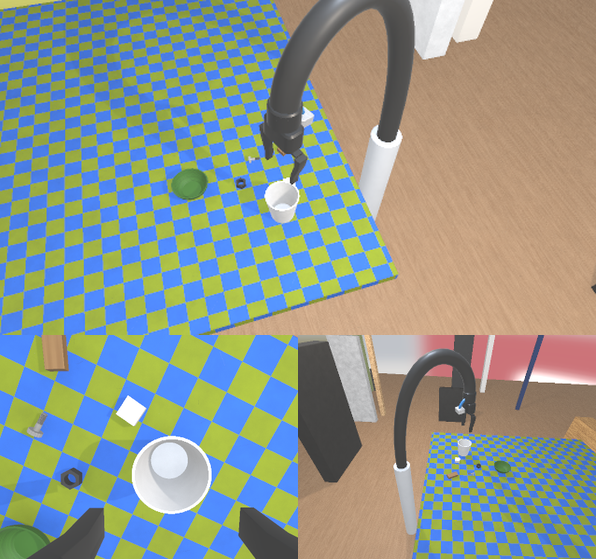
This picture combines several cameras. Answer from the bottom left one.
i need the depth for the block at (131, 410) The block at (131, 410) sits about 283 millimetres away.
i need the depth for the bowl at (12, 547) The bowl at (12, 547) sits about 334 millimetres away.
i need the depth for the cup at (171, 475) The cup at (171, 475) sits about 303 millimetres away.
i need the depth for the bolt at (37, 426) The bolt at (37, 426) sits about 297 millimetres away.
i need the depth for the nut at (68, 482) The nut at (68, 482) sits about 312 millimetres away.
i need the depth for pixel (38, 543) Pixel (38, 543) sits about 332 millimetres away.
